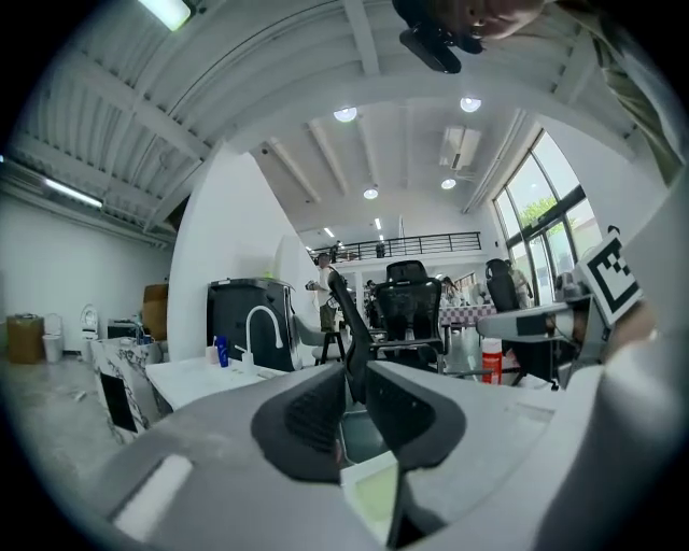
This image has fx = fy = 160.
[INFO] the white tap at column 249, row 363 observed depth: 0.67m
[INFO] the spot at column 376, row 227 farther than the spot at column 366, row 414 by: 6.04m
[INFO] range to the spot at column 283, row 165: 4.86m
[INFO] the spot at column 347, row 209 distance to camera: 6.79m
[INFO] the spot at column 366, row 414 distance from the white tap at column 249, row 363: 0.91m
[INFO] camera range to the spot at column 463, row 177: 4.25m
